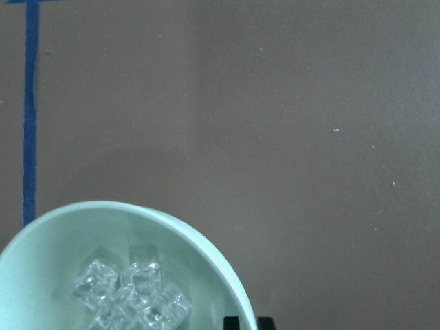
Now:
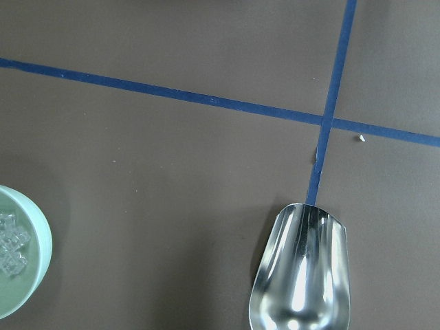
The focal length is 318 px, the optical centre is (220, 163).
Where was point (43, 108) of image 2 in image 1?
[180, 55]
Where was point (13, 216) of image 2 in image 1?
[156, 265]
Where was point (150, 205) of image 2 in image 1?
[426, 209]
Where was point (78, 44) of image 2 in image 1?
out of view
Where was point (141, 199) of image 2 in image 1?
[404, 200]
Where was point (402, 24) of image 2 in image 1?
out of view
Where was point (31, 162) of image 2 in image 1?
[173, 160]
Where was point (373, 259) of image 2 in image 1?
out of view
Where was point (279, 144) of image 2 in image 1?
out of view
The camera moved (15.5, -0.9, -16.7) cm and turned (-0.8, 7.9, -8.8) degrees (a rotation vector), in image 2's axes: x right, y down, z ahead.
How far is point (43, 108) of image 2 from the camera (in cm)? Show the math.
In image 1: (180, 55)
Lens distortion: small
Corrected for the turn = (180, 55) rotated by (0.8, -7.9, 8.8) degrees = (152, 39)
Disparity in x = 152 - 43 = 109 px
Pixels from centre = 152 - 220 = -68 px
Depth = (focal length * move right - pixels from centre * move ahead) / disparity = (318 * 15.5 - (-68) * (-16.7)) / 109 = (4929 - 1135.6) / 109 = 3793.4 / 109 = 34.8 cm
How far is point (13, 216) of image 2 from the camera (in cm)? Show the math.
In image 1: (156, 265)
Lens distortion: small
Corrected for the turn = (156, 265) rotated by (0.8, -7.9, 8.8) degrees = (94, 249)
Disparity in x = 94 - 13 = 81 px
Pixels from centre = 94 - 220 = -126 px
Depth = (focal length * move right - pixels from centre * move ahead) / disparity = (318 * 15.5 - (-126) * (-16.7)) / 81 = (4929 - 2104.2) / 81 = 2824.8 / 81 = 34.9 cm
